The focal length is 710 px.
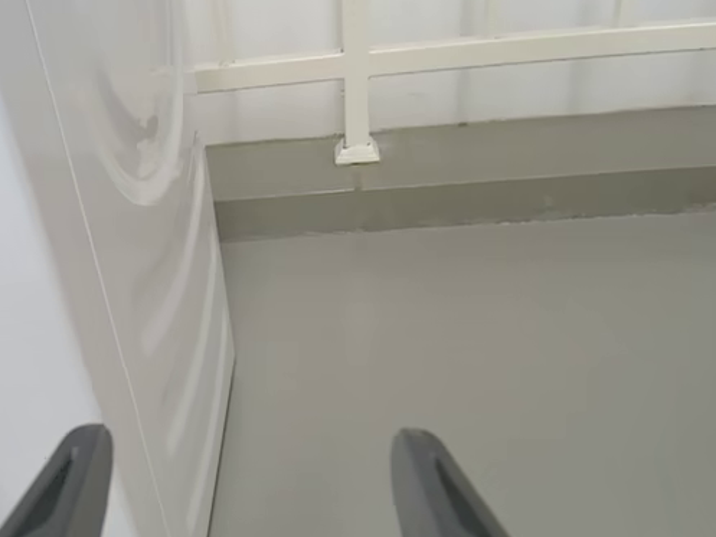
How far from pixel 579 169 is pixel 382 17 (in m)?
0.368

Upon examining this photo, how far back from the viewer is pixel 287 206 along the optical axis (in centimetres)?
108.4

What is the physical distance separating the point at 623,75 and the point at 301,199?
0.573m

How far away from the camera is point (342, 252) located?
1078mm

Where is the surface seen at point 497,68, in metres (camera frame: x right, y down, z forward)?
(0.220, -0.323, 1.249)

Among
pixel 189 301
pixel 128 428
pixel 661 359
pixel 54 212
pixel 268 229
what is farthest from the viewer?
pixel 268 229

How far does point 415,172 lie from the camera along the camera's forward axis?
1.142m

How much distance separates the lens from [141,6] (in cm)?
47.9

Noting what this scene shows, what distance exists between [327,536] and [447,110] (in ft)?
2.777

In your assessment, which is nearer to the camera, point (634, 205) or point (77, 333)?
point (77, 333)

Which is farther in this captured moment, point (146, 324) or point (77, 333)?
point (146, 324)

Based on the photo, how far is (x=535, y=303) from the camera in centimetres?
93.4

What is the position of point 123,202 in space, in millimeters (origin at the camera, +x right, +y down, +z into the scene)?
(-138, -40, 413)

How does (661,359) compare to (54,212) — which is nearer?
(54,212)

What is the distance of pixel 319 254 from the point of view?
3.549 ft

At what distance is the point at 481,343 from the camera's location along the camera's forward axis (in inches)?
34.02

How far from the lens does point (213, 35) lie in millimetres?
1100

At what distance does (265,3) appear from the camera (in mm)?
1102

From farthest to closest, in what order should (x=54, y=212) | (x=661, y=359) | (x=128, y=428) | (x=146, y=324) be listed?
(x=661, y=359) > (x=146, y=324) > (x=128, y=428) > (x=54, y=212)

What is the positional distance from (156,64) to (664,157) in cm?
85.0

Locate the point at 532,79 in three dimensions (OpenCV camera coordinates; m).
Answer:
(0.278, -0.306, 1.263)

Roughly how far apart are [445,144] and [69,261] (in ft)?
3.187

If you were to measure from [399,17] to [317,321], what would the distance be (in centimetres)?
51.1
